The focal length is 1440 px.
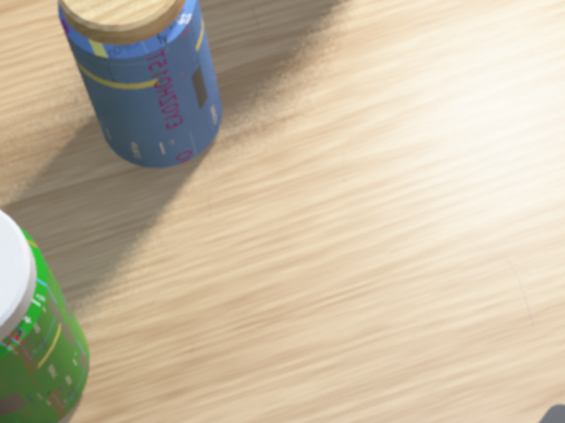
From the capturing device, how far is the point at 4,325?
0.588 meters

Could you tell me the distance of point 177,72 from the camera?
26.42 inches

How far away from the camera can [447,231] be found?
71.7cm

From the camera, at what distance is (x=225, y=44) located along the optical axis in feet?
2.549

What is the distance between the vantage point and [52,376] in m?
0.647

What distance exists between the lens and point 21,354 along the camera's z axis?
0.609 meters

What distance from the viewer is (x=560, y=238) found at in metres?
0.710

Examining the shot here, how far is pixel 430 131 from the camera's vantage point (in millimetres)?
743

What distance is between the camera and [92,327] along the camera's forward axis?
709mm
